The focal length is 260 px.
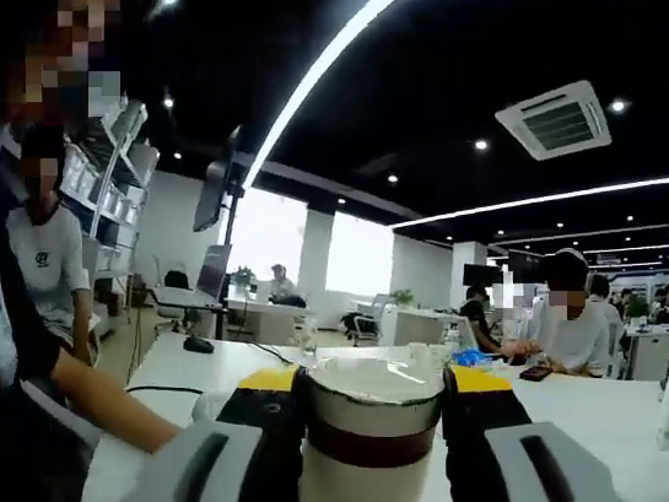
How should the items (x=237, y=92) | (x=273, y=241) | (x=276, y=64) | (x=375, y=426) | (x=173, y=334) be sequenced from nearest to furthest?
(x=375, y=426), (x=173, y=334), (x=276, y=64), (x=237, y=92), (x=273, y=241)

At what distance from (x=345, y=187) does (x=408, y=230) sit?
74.21 inches

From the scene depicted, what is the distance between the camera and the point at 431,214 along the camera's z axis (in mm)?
4671

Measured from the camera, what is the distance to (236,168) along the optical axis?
4015 mm

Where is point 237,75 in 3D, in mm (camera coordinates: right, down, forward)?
(-1109, -1851, 2165)

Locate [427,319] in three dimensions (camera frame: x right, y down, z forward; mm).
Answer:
(1305, 984, 3414)

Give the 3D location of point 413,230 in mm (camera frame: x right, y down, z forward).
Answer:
(1679, -454, 5371)

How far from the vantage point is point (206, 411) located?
171 mm

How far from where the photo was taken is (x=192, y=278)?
3870 mm

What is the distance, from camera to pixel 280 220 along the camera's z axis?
4.742 metres

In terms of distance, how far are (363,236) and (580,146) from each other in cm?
429.4

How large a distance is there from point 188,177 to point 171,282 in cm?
227.1

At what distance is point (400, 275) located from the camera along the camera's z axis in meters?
5.343

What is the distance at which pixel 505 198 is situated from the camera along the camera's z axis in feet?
11.639

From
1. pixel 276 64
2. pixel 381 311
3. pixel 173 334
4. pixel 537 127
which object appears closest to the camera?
pixel 173 334

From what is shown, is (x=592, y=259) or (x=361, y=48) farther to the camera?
(x=592, y=259)

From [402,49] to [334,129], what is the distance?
146.6 cm

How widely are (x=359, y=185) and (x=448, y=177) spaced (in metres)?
1.543

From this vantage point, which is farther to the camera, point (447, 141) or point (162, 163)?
point (162, 163)

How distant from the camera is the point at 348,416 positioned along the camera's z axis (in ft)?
0.259

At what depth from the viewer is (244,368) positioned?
620 mm

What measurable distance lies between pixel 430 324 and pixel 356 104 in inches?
118.29

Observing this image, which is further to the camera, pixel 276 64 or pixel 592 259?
pixel 592 259
